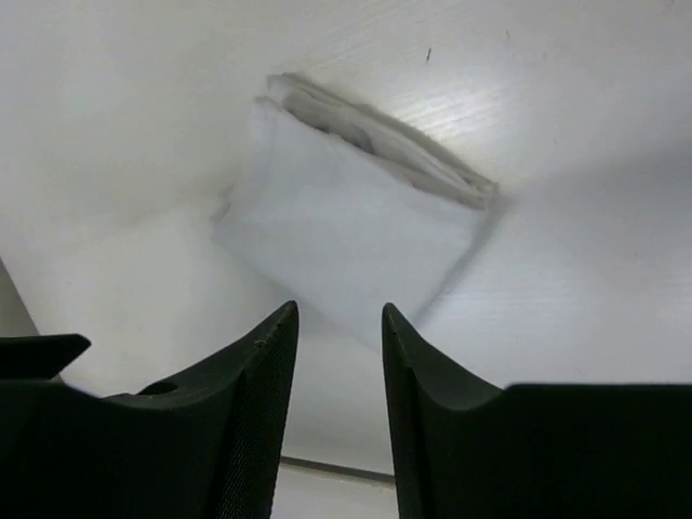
<question>Which has the larger depth value, the spot at [462, 158] or the spot at [108, 228]?
A) the spot at [108, 228]
B) the spot at [462, 158]</question>
<answer>A</answer>
<question>What's the difference between how far the spot at [616, 355] is and how far the spot at [290, 376] is from the camera?
A) 7 cm
B) 23 cm
C) 41 cm
D) 13 cm</question>
<answer>D</answer>
<question>Is the spot at [72, 187] in front of the spot at [37, 240], as seen from the camera?
A) No
B) Yes</question>
<answer>B</answer>
